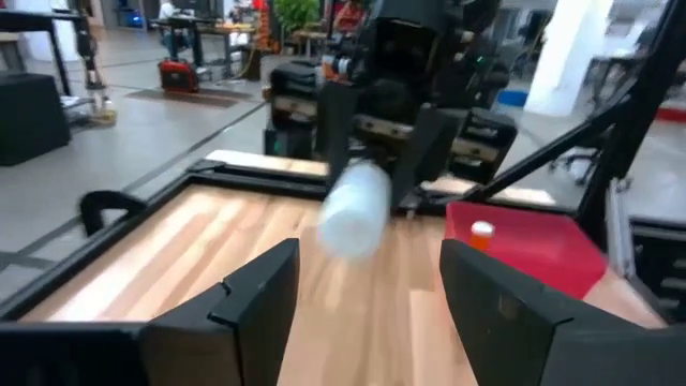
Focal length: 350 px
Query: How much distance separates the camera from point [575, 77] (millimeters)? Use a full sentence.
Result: The distance from the camera to point [575, 77] is 4330 mm.
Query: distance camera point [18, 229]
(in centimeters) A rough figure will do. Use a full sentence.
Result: Point [18, 229] has a depth from the camera of 188 cm.
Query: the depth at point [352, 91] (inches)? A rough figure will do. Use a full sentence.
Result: Measured from the camera, point [352, 91] is 10 in away.
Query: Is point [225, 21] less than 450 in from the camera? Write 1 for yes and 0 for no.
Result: 1
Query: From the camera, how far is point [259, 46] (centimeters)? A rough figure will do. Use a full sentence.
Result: The depth of point [259, 46] is 494 cm.
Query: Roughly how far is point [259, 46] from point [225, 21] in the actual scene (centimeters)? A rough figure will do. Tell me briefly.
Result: Straight-line distance, point [259, 46] to point [225, 21]: 54 cm.
